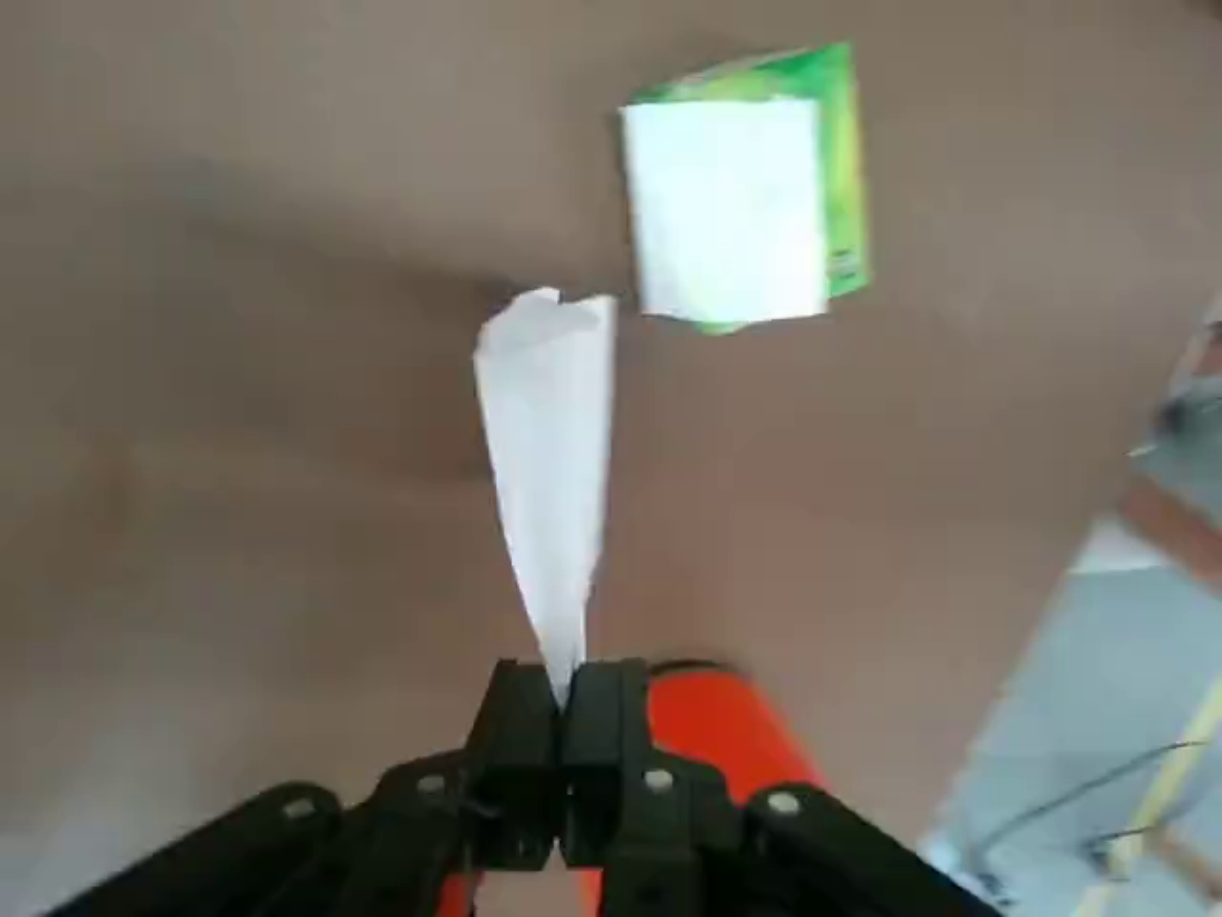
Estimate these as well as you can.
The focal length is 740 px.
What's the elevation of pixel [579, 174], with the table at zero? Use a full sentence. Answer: Pixel [579, 174] is 0.0 cm above the table.
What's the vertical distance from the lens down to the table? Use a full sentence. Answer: The lens's height over the table is 41.9 cm.
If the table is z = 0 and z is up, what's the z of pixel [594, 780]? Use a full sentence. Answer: Relative to the table, the height of pixel [594, 780] is 33.8 cm.
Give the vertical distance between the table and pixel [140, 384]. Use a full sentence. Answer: Pixel [140, 384] is 0.0 cm above the table.
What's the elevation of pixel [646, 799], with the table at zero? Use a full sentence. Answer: Pixel [646, 799] is 35.0 cm above the table.
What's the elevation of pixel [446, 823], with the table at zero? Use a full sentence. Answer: Measured up from the table, pixel [446, 823] is at 34.9 cm.
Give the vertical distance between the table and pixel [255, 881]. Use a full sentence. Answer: Relative to the table, the height of pixel [255, 881] is 35.0 cm.
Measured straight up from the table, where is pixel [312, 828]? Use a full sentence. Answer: Measured up from the table, pixel [312, 828] is at 34.4 cm.
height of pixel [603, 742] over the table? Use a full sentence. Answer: Pixel [603, 742] is 33.3 cm above the table.
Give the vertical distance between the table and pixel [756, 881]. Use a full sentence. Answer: Pixel [756, 881] is 36.3 cm above the table.
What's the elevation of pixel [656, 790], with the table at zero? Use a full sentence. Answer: Pixel [656, 790] is 34.8 cm above the table.
